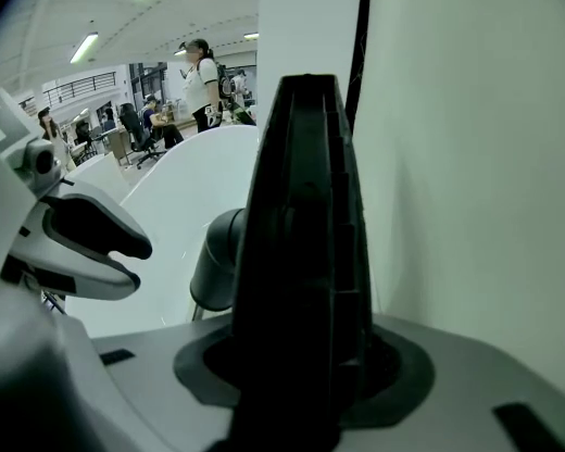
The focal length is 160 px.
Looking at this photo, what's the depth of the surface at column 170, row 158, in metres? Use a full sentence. The surface at column 170, row 158 appears at a camera distance of 0.855 m.
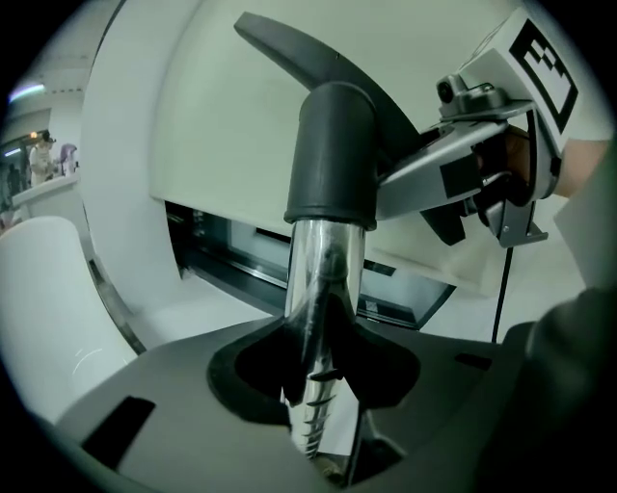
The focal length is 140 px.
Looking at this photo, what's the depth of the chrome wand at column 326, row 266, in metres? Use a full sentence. The chrome wand at column 326, row 266 appears at a camera distance of 0.071 m.
